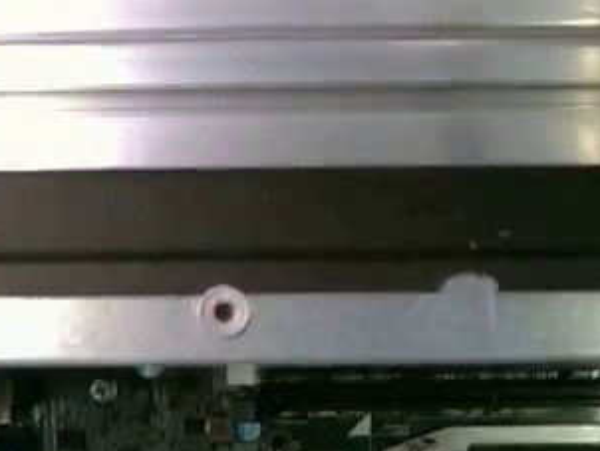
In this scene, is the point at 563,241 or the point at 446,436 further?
the point at 446,436

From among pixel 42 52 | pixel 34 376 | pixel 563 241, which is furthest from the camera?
pixel 42 52

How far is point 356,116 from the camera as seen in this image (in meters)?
0.253

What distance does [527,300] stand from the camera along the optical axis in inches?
2.90

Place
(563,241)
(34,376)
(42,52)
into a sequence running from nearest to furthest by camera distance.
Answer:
(563,241) → (34,376) → (42,52)

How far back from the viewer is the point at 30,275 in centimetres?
7.3

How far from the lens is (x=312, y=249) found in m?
0.073

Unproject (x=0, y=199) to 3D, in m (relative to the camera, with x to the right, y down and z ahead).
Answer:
(-0.028, -0.002, 0.073)

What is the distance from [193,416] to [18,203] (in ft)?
0.525

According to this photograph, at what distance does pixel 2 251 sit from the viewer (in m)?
0.073

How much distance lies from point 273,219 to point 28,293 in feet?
0.079

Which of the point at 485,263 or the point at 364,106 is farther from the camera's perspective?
the point at 364,106

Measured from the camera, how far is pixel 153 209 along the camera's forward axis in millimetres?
73

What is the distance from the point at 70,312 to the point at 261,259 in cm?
1.9

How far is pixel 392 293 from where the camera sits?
0.242ft

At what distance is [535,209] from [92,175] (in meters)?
0.041

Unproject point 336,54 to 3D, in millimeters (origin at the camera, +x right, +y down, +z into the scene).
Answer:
(12, -55, 251)

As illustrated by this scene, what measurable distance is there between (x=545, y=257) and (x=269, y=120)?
184mm

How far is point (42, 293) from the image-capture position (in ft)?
0.241

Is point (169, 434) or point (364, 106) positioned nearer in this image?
point (169, 434)

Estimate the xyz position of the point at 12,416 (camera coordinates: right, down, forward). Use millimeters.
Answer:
(-74, 49, 201)

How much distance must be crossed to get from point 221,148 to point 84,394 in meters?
0.086

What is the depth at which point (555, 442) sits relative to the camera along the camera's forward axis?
221mm
